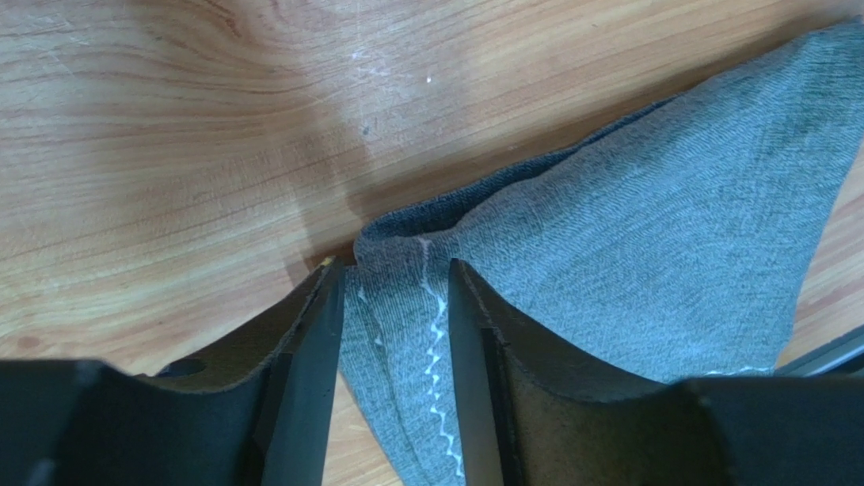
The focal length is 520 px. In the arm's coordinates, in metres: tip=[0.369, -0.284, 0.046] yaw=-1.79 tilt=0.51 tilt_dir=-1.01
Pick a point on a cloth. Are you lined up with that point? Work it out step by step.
Cloth: at (639, 235)
Spot straight below the gripper: (379, 244)
Gap right in the image ≈ 0.126 m
Gap up in the image ≈ -0.033 m
Image right, in the arm's axes = (cos(yaw), sin(yaw)) = (cos(-1.79), sin(-1.79)) = (-0.217, -0.976)
Image up, in the arm's axes = (-sin(yaw), cos(yaw)) = (0.976, -0.217)
Move = gap right × image right + gap up × image up = 0.126 × (-0.217, -0.976) + (-0.033) × (0.976, -0.217) = (-0.060, -0.116) m
Goal = tip + move = (0.369, -0.284) + (-0.060, -0.116) = (0.309, -0.400) m
Distance to move = √((-0.060)² + (-0.116)²) = 0.131 m
Lined up (within 0.02 m)? 0.131 ≥ 0.02, so no
